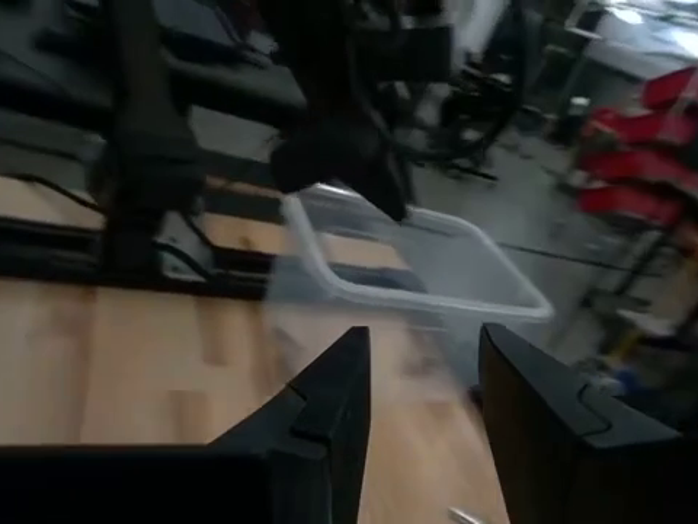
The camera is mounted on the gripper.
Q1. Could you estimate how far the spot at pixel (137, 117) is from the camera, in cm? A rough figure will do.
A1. 41 cm or so.

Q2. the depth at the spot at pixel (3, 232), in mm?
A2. About 453 mm.

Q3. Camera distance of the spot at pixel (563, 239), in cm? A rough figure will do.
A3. Roughly 410 cm.

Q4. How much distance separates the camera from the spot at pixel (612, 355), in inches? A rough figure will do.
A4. It's about 99 in away.

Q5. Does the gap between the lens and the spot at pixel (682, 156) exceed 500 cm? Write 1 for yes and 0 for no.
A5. 0

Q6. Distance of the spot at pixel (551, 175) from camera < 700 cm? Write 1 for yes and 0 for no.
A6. 1

